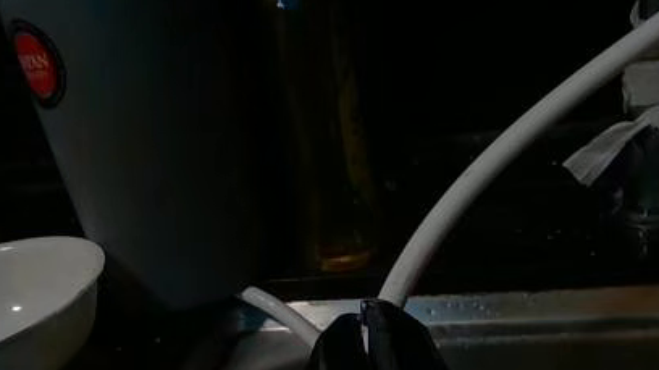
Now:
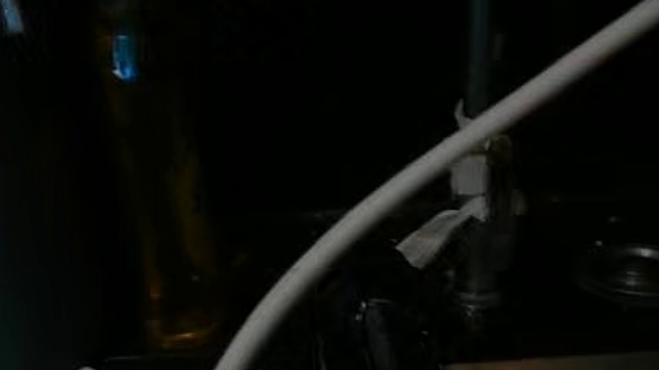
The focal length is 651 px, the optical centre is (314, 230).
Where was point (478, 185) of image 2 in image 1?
[658, 92]
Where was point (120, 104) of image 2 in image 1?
[280, 27]
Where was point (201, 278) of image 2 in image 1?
[358, 202]
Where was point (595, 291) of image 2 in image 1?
out of view
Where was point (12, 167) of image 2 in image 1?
[184, 93]
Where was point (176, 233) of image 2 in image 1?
[335, 156]
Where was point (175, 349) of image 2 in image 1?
[334, 272]
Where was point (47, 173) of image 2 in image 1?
[215, 99]
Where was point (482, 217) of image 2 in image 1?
out of view
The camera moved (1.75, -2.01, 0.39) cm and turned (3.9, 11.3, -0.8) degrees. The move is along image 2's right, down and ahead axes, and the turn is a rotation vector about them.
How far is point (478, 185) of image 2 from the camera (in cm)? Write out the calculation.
In image 1: (658, 92)
Lens distortion: small
Without the rotation = (658, 92) rotated by (-3.9, -11.3, 0.8) degrees = (506, 150)
Disparity in y = 150 − 185 = -35 px
Pixels from centre = 150 − 230 = -80 px
Depth = (focal length × move down − pixels from centre × move ahead) / disparity = (651 × (-2.01) − (-80) × 0.39) / (-35) = (-1308.51 − (-31.2)) / (-35) = -1277.31 / (-35) = 36.5 cm
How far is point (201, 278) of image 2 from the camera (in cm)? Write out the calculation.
In image 1: (358, 202)
Lens distortion: small
Without the rotation = (358, 202) rotated by (-3.9, -11.3, 0.8) degrees = (229, 246)
Disparity in y = 246 − 278 = -32 px
Pixels from centre = 246 − 230 = 16 px
Depth = (focal length × move down − pixels from centre × move ahead) / disparity = (651 × (-2.01) − 16 × 0.39) / (-32) = (-1308.51 − 6.24) / (-32) = -1314.75 / (-32) = 41.1 cm
